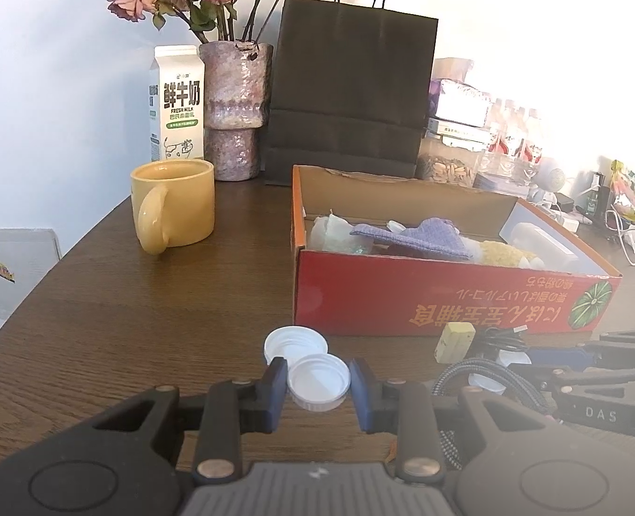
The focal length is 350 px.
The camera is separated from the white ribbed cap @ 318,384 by 13.6 cm.
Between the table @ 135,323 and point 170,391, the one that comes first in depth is point 170,391.
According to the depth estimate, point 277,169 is 58.0 cm from the camera.
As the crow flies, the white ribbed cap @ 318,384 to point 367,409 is 4.3 cm.
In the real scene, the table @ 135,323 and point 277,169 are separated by 39.5 cm, point to point.
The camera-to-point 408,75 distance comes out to 50.6 cm.
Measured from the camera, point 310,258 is 22.4 cm away.
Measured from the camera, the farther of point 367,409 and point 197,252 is point 197,252.
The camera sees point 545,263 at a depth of 31.5 cm.
